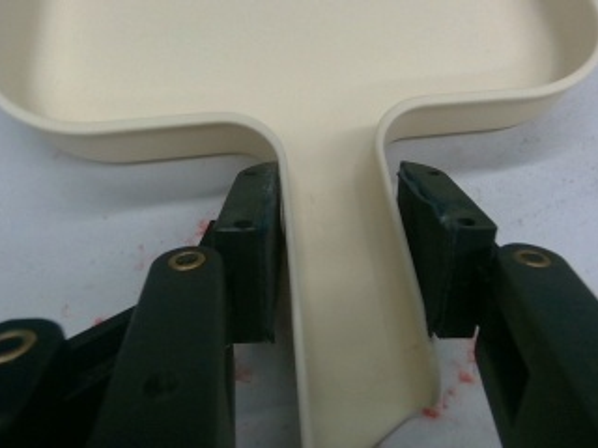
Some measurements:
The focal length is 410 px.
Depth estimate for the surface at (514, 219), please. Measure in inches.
4.3 inches
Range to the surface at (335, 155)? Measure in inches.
4.3 inches
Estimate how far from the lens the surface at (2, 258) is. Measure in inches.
4.2 inches
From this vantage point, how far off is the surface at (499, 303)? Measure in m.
0.065 metres
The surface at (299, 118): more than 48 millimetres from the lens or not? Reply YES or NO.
YES
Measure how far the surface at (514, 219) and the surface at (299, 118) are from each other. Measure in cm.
6.6 centimetres
